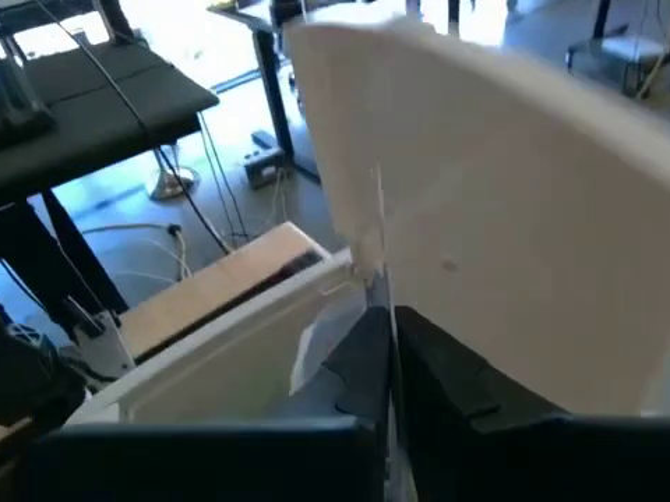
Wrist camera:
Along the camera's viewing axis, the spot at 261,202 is 2.198 meters out.
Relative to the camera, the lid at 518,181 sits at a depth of 0.117 meters.
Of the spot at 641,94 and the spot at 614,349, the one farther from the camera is the spot at 641,94.
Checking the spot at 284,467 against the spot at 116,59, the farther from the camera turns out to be the spot at 116,59.
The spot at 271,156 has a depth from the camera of 2.356 meters.
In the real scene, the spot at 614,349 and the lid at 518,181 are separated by 0.052 meters, point to point.
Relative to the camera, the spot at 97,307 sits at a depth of 0.773 meters.
